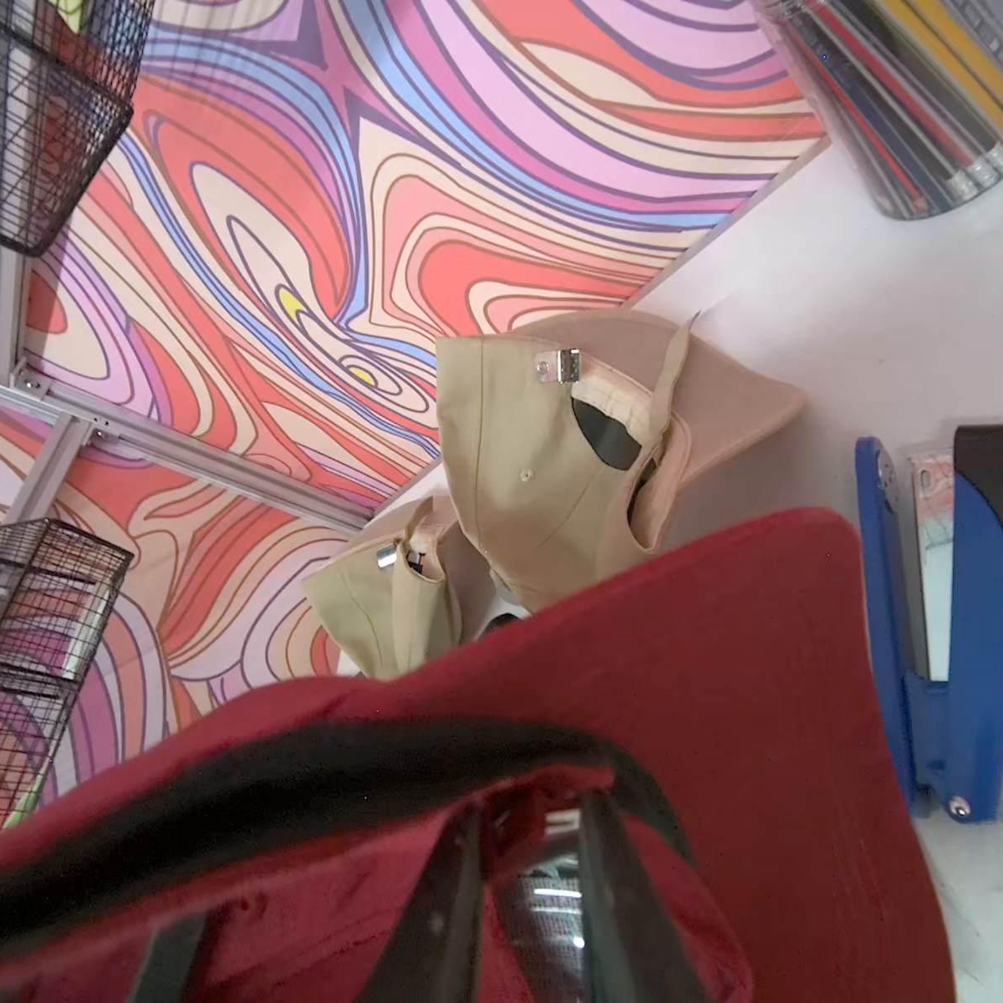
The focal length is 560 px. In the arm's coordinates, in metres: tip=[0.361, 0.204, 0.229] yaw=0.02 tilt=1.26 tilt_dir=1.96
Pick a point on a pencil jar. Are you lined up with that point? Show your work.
Pencil jar: pixel (924, 81)
Where the gripper would land, going straight down: (541, 820)
Error right in the picture ≈ 0.119 m
Error up in the picture ≈ 0.284 m
Picture right, in the arm's axes = (cos(yaw), sin(yaw)) = (cos(0.02), sin(0.02)) = (1.000, 0.020)
Picture up, in the arm's axes = (-sin(yaw), cos(yaw)) = (-0.020, 1.000)
Move = error right × picture right + error up × picture up = 0.119 × (1.000, 0.020) + 0.284 × (-0.020, 1.000) = (0.113, 0.286) m
Target = tip + move = (0.361, 0.204) + (0.113, 0.286) = (0.474, 0.490) m
Distance to move = √(0.113² + 0.286²) = 0.308 m
Lined up (within 0.02 m)? 0.308 ≥ 0.02, so no
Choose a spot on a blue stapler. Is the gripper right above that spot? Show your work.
Blue stapler: pixel (945, 712)
Where the gripper would land, going straight down: (541, 820)
Error right in the picture ≈ 0.018 m
Error up in the picture ≈ 0.053 m
Picture right, in the arm's axes = (cos(yaw), sin(yaw)) = (cos(0.02), sin(0.02)) = (1.000, 0.020)
Picture up, in the arm's axes = (-sin(yaw), cos(yaw)) = (-0.020, 1.000)
Move = error right × picture right + error up × picture up = 0.018 × (1.000, 0.020) + 0.053 × (-0.020, 1.000) = (0.017, 0.053) m
Target = tip + move = (0.361, 0.204) + (0.017, 0.053) = (0.378, 0.257) m
Distance to move = √(0.017² + 0.053²) = 0.056 m
Lined up (within 0.02 m)? 0.056 ≥ 0.02, so no
